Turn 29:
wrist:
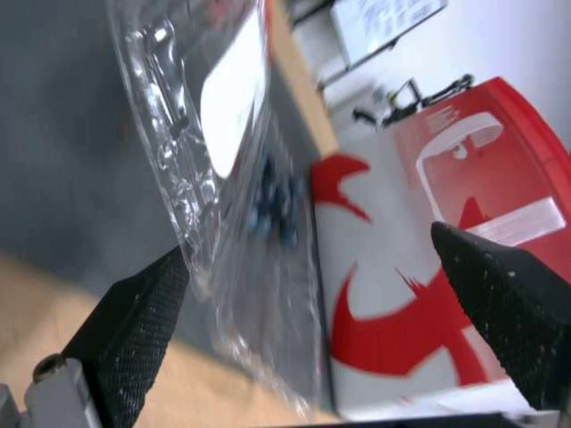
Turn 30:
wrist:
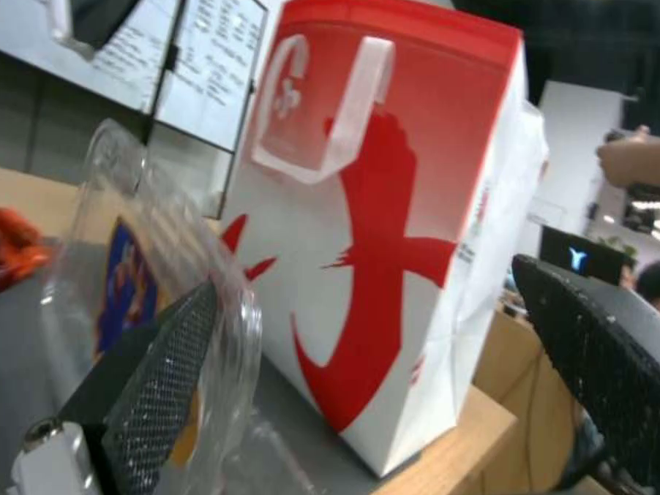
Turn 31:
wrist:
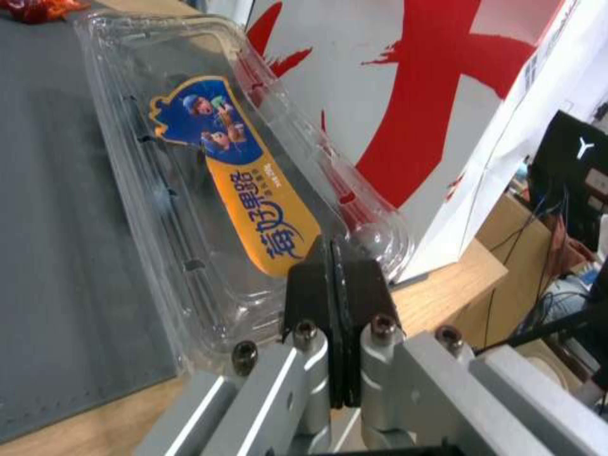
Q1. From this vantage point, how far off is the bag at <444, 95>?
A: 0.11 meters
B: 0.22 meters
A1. B: 0.22 meters

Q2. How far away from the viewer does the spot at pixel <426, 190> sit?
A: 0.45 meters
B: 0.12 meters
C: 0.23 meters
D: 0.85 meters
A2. C: 0.23 meters

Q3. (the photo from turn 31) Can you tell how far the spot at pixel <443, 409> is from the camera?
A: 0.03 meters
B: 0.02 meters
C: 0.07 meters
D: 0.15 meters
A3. C: 0.07 meters

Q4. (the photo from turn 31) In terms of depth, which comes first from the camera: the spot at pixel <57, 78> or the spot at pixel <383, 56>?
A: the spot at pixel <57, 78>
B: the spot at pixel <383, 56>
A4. A: the spot at pixel <57, 78>

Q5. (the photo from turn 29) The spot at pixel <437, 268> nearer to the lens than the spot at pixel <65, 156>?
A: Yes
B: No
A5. B: No

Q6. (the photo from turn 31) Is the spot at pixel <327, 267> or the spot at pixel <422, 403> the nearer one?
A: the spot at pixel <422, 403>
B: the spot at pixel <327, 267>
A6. A: the spot at pixel <422, 403>

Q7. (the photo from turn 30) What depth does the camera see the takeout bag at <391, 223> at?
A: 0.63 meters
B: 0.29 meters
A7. B: 0.29 meters

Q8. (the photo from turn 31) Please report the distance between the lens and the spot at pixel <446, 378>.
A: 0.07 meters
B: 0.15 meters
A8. A: 0.07 meters

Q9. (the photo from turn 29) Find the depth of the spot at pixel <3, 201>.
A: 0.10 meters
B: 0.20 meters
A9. A: 0.10 meters

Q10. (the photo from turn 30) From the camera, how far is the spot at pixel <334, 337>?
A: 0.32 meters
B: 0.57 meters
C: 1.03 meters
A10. A: 0.32 meters

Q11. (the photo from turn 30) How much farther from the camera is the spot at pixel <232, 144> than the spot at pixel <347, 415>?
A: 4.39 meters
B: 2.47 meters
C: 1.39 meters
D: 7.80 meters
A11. B: 2.47 meters

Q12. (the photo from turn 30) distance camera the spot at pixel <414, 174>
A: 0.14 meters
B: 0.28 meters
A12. B: 0.28 meters

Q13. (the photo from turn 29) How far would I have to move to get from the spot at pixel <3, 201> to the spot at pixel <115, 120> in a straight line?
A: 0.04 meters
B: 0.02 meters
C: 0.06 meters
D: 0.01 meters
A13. C: 0.06 meters

